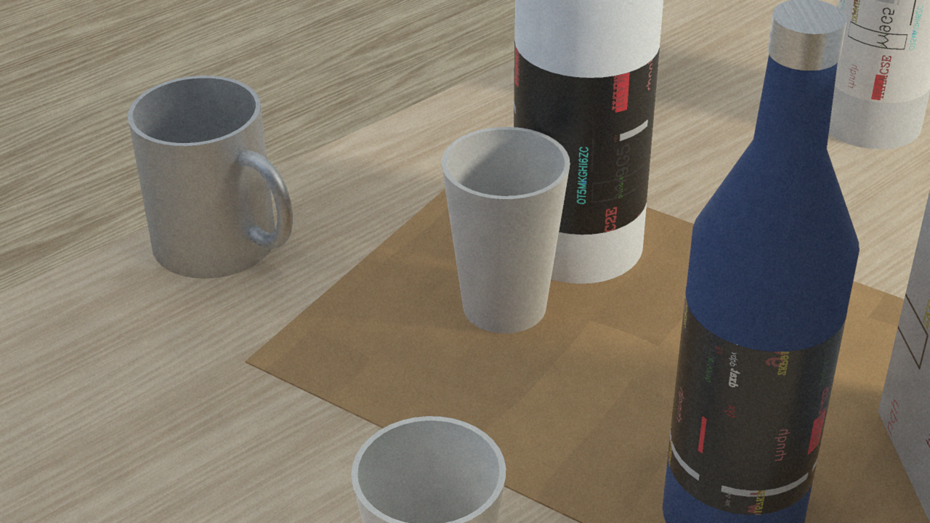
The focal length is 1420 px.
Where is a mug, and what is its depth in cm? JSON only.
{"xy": [207, 179], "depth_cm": 89.1}
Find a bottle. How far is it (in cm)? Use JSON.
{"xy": [766, 298], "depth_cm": 63.2}
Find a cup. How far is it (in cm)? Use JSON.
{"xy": [505, 226], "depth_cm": 82.7}
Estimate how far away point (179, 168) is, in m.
0.88
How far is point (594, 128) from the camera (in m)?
0.85
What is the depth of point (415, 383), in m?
0.85
